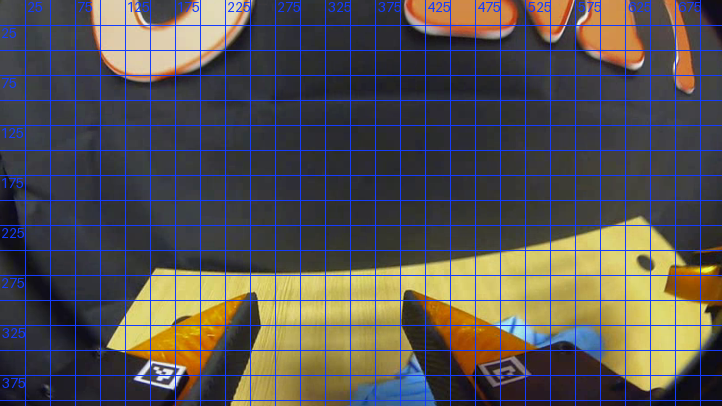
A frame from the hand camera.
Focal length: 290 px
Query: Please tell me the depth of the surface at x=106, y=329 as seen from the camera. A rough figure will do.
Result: ~37 centimetres.
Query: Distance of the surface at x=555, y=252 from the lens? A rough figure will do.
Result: ~43 centimetres.
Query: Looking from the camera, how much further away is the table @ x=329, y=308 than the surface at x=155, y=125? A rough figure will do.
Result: ~12 centimetres.
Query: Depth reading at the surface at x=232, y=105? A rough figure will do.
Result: ~29 centimetres.
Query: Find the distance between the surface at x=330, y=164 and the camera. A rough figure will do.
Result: ~34 centimetres.
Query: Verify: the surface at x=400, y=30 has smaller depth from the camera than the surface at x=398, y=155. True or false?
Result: True.
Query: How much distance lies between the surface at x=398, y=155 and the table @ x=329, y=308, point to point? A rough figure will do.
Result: ~28 centimetres.
